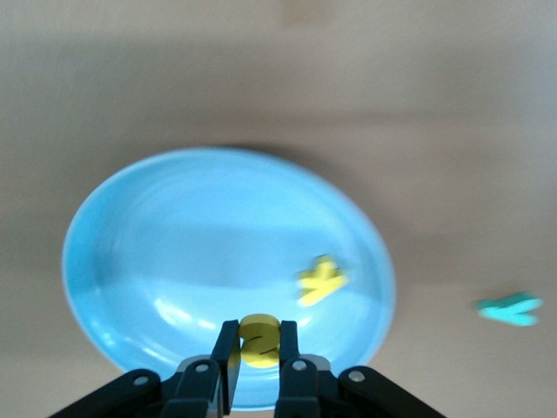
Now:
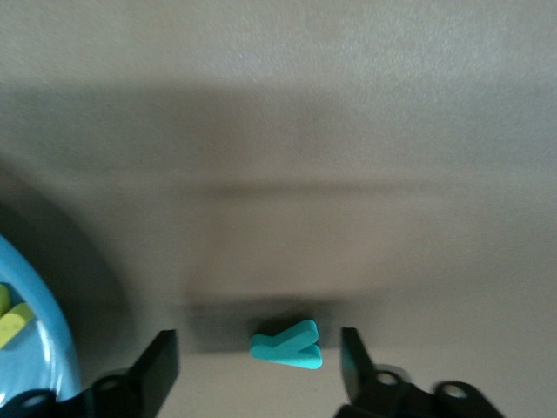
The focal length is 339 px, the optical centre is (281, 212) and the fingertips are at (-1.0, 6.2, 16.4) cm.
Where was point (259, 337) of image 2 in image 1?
[488, 301]
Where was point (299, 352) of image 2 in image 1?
[519, 313]
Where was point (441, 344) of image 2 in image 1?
out of view
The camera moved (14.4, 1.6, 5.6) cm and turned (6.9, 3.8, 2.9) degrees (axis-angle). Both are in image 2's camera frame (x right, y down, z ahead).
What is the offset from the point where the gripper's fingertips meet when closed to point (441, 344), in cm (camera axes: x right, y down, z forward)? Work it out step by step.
Same point in image 1: out of view, so can't triangulate
Estimated depth ~ 16.8 cm
Right of the camera = (x - centre x) * depth / focal length = (441 - 281) * 16.8 / 339 = 7.9 cm
Down from the camera = (y - centre y) * depth / focal length = (344 - 212) * 16.8 / 339 = 6.5 cm
From the fingertips = (right, down, depth) - fingertips = (7.9, 6.5, 16.8) - (-1.0, 6.2, 16.4) = (8.9, 0.3, 0.4) cm
Between the fingers? no
